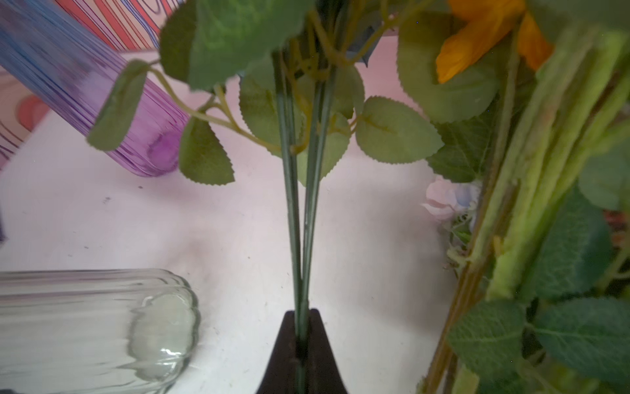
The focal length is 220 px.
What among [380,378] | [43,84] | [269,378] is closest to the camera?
[269,378]

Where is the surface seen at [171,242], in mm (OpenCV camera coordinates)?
(-152, 50, 257)

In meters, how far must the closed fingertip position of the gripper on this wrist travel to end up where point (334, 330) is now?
0.106

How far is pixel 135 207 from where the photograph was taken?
0.294m

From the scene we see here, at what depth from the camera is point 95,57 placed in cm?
20.6

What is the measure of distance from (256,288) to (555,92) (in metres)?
0.220

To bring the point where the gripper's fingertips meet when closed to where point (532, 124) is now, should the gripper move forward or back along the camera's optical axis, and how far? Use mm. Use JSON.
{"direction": "back", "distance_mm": 20}

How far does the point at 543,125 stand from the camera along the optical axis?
0.234 ft

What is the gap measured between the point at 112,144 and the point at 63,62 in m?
0.199

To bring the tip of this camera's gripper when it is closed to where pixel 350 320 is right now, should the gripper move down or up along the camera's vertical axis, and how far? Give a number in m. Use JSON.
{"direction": "down", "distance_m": 0.045}

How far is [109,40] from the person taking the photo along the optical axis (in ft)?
1.751

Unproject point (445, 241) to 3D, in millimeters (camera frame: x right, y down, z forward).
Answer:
(122, 36, 187)

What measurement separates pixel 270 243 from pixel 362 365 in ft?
0.408

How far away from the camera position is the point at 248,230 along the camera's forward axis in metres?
0.238

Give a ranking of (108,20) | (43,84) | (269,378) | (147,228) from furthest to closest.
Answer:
1. (108,20)
2. (147,228)
3. (43,84)
4. (269,378)

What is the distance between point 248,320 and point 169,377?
8.3 cm

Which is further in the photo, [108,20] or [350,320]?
[108,20]

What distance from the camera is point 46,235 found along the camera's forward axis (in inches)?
12.49

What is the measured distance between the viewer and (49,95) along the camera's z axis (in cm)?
20.5

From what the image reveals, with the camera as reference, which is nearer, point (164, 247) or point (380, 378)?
point (380, 378)

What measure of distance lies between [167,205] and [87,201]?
15.0cm

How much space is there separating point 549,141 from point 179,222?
0.994ft

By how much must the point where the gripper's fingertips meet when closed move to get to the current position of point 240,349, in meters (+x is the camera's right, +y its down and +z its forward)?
(-0.053, 0.076, 0.099)

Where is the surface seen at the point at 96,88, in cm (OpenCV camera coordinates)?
(-19.6, -9.7, 20.9)

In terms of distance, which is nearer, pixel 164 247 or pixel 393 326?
pixel 393 326

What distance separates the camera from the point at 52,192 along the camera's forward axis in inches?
13.98

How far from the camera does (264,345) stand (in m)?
0.190
